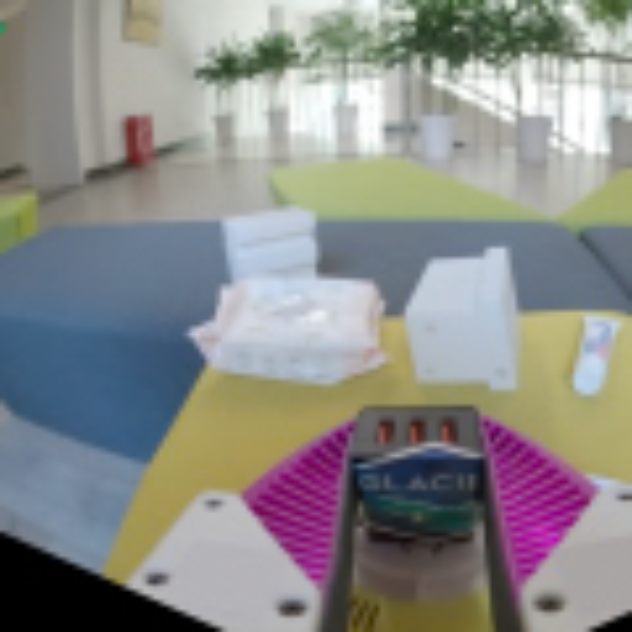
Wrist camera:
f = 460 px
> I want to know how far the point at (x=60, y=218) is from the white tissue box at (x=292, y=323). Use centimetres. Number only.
343.2
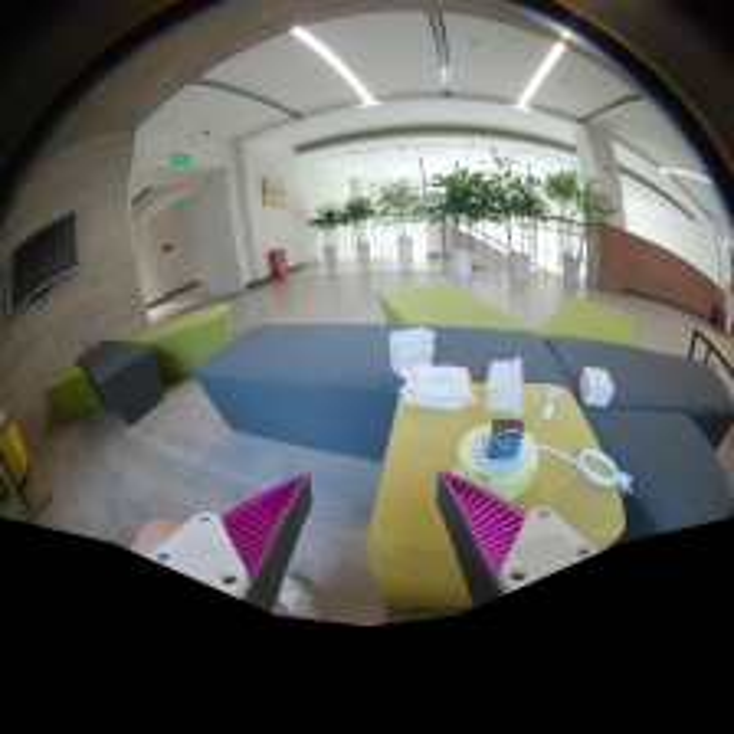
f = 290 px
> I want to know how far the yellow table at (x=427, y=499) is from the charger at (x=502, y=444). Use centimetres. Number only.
13.5
